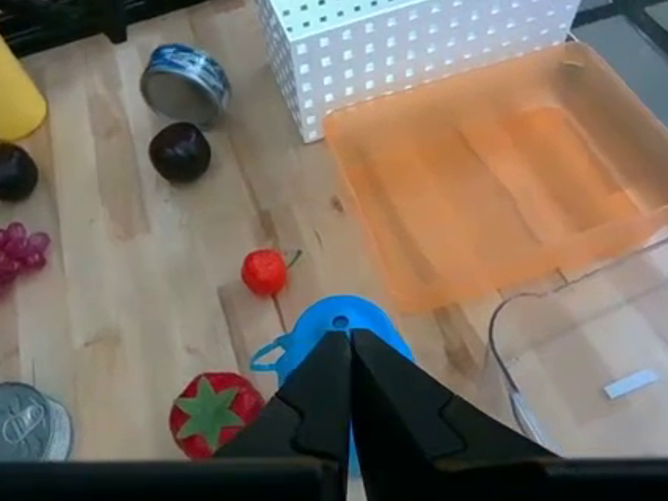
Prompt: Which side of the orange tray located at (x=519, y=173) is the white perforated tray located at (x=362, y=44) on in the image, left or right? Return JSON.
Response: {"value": "left"}

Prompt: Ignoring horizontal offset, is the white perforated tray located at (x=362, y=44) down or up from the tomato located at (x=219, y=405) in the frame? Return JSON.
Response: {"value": "up"}

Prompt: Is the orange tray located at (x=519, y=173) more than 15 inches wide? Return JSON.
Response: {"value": false}

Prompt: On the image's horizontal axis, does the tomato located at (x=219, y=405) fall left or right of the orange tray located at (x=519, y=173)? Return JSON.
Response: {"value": "left"}

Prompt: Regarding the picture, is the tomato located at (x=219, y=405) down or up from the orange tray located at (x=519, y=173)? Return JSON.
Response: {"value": "down"}

